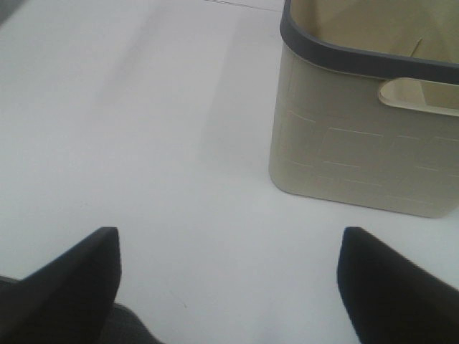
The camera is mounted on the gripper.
> gap between jaw tips and the beige basket at 358,158?
[A] 27 cm
[B] 14 cm
[A] 27 cm
